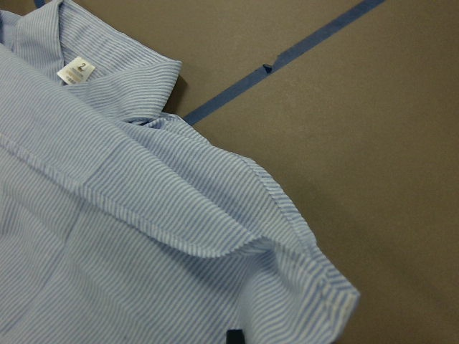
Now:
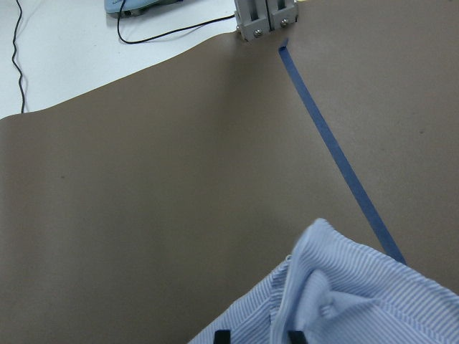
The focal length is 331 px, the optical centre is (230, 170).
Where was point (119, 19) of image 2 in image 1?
out of view
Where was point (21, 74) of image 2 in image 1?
out of view
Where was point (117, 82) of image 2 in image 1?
out of view
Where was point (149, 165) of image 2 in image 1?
out of view
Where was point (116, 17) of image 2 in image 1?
out of view
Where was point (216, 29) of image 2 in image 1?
out of view
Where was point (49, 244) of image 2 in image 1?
out of view
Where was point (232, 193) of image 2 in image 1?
out of view
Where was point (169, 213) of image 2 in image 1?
out of view
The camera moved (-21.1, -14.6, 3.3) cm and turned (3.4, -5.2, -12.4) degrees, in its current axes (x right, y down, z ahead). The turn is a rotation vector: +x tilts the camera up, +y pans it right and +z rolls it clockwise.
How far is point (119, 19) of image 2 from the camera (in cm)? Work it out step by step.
Same point in image 1: out of view, so can't triangulate
Estimated depth ≈ 66.4 cm
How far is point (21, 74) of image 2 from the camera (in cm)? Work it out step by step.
Same point in image 1: out of view, so can't triangulate
Estimated depth ≈ 66.1 cm
